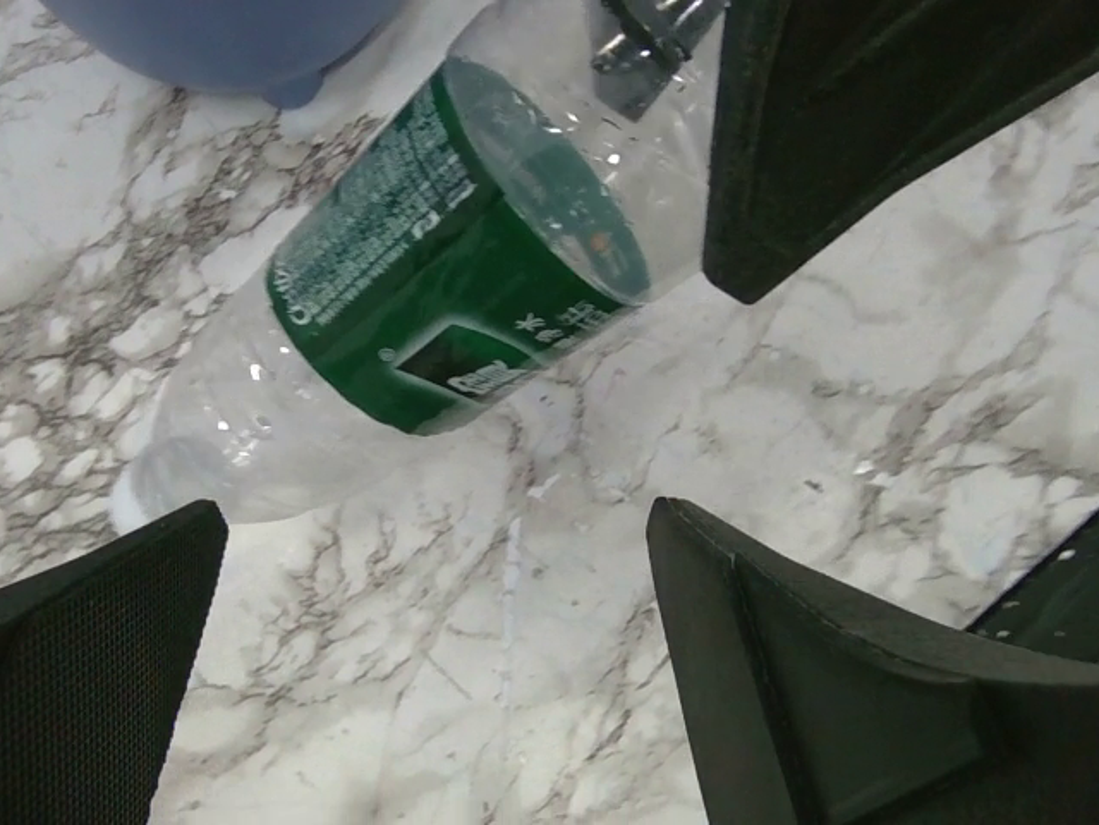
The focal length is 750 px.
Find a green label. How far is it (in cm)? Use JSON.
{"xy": [435, 301], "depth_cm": 13.9}
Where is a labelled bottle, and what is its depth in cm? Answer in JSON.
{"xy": [507, 224], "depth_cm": 12.8}
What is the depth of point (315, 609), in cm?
36.0
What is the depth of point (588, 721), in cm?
34.7
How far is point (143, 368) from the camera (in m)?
0.380
